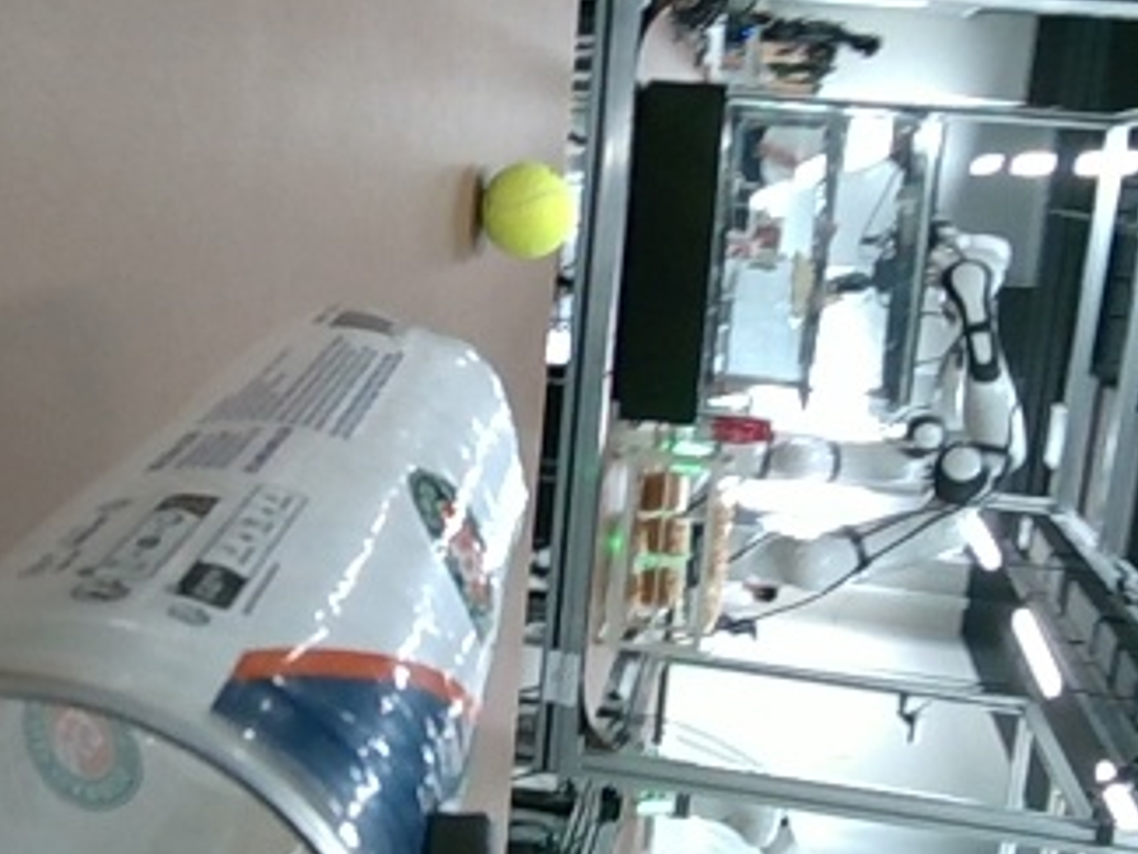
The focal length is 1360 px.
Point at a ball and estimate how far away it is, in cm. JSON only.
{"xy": [526, 201], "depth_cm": 95.2}
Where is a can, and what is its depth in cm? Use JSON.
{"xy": [190, 719], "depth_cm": 13.8}
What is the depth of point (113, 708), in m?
0.138
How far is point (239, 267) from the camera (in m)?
0.530
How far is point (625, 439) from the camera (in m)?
2.108
